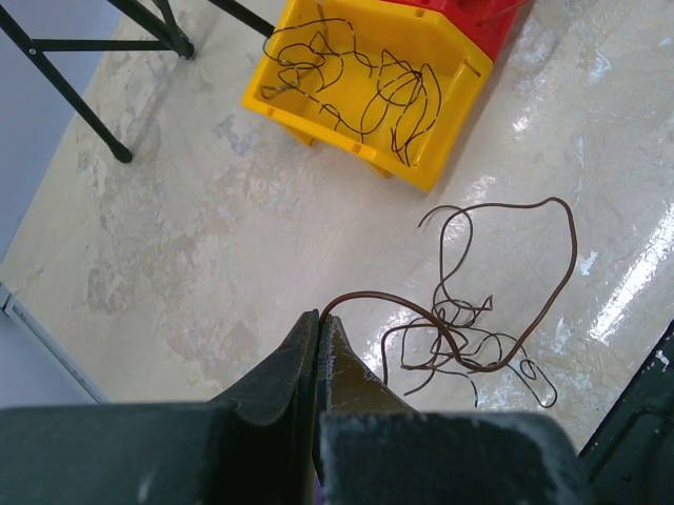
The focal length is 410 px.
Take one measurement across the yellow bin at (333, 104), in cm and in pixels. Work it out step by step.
Physical size ≈ 17.9 cm
Edges: (275, 33), (464, 119)
Size in the image = √((464 − 275)² + (119 − 33)²) = 208 px
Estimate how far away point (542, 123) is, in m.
0.346
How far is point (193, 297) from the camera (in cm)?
45.8
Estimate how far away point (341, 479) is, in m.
0.030
